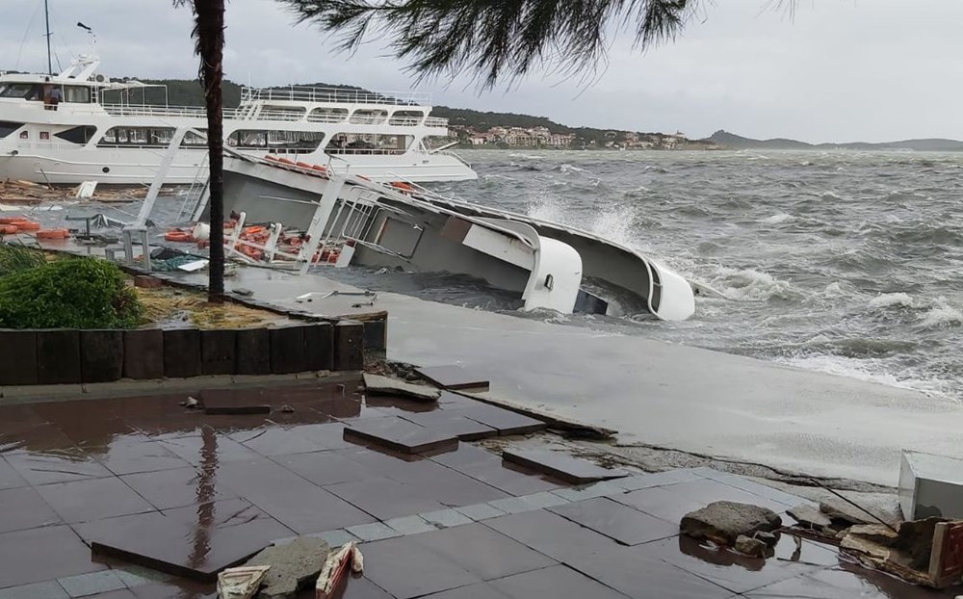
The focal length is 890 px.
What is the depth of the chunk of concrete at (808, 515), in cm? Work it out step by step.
Opposite edges: (785, 512), (830, 520)
True span: about 23.9 cm
Span in pixels = sqrt((830 - 785)^2 + (520 - 512)^2) = 46 px
Depth = focal length * true span / span in pixels = 890 * 23.9 / 46 = 462.4 cm
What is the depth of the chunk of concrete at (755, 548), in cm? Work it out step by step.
Opposite edges: (733, 544), (773, 551)
True span: about 19.0 cm
Span in pixels = sqrt((773 - 733)^2 + (551 - 544)^2) = 41 px
Depth = focal length * true span / span in pixels = 890 * 19.0 / 41 = 412.4 cm
